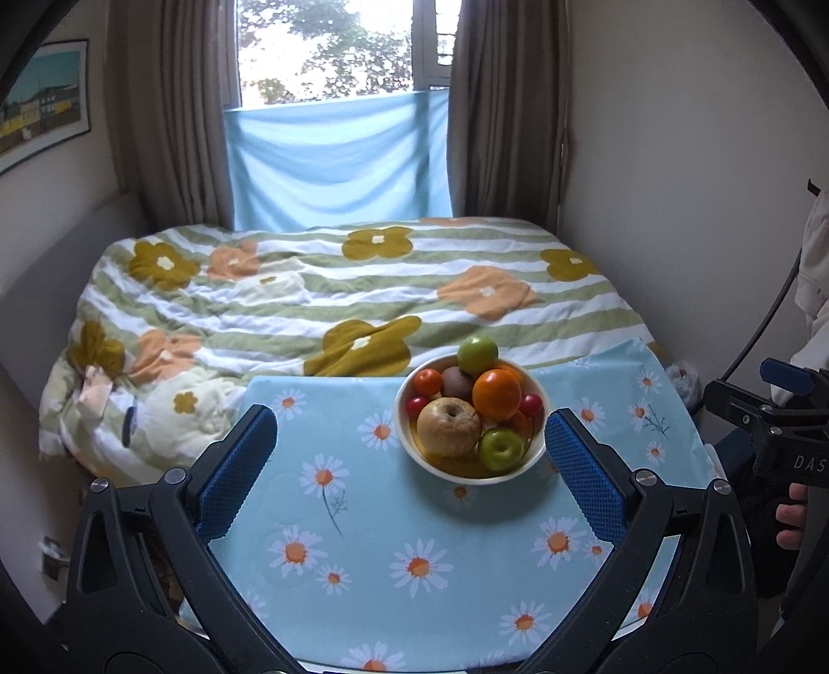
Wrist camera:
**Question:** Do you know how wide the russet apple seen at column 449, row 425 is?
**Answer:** 7.1 centimetres

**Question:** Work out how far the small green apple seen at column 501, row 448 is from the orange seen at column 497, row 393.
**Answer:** 6.1 centimetres

